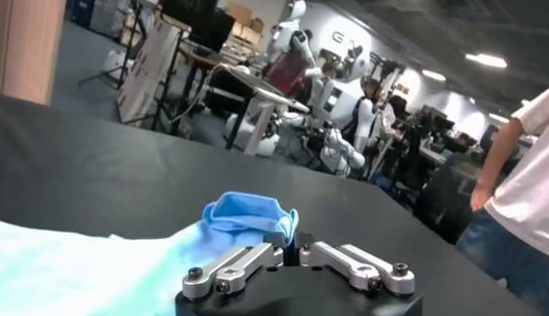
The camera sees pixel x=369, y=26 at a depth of 580 centimeters.
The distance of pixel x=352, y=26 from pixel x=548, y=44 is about 289 centimeters.
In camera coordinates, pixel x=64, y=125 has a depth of 47 centimeters.
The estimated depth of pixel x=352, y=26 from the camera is 561 centimeters.
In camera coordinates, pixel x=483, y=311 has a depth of 51 centimeters.
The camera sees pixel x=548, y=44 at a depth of 437 centimeters.
